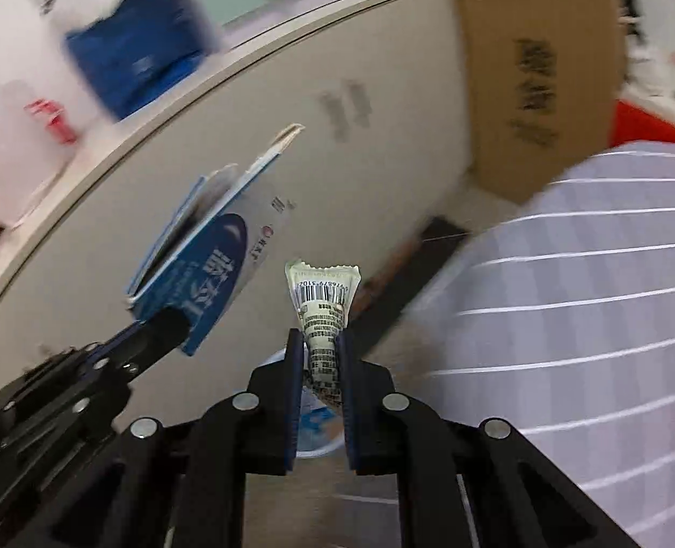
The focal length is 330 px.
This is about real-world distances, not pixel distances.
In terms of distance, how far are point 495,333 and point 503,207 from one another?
3.486ft

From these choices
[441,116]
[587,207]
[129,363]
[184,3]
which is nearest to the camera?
[129,363]

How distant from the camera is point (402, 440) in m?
0.070

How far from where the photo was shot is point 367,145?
0.704m

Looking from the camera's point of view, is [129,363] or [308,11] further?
[308,11]

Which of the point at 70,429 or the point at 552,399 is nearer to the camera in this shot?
the point at 70,429

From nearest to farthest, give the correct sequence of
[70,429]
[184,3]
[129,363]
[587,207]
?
1. [70,429]
2. [129,363]
3. [587,207]
4. [184,3]

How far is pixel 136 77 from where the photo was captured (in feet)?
1.418

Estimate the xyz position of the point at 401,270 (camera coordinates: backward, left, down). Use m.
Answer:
(-1.037, -0.204, -0.011)

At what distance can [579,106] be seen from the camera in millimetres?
607

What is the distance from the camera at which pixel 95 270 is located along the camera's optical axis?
0.417 m

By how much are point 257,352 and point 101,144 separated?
23.22 inches

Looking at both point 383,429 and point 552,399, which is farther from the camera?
point 552,399

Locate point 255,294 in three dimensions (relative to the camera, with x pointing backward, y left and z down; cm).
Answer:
(-69.6, 17.6, 4.6)

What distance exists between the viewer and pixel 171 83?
1.506 ft

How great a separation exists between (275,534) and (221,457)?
0.902 metres

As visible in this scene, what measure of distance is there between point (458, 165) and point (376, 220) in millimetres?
431

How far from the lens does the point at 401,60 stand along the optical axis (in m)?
0.635

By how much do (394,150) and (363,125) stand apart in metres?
0.144

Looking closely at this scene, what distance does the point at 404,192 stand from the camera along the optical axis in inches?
35.34

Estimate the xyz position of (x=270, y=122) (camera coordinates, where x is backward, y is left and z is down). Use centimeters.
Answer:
(-51.5, 11.2, -25.8)

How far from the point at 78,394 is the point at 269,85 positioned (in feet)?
1.731

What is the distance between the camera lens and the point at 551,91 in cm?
63.9
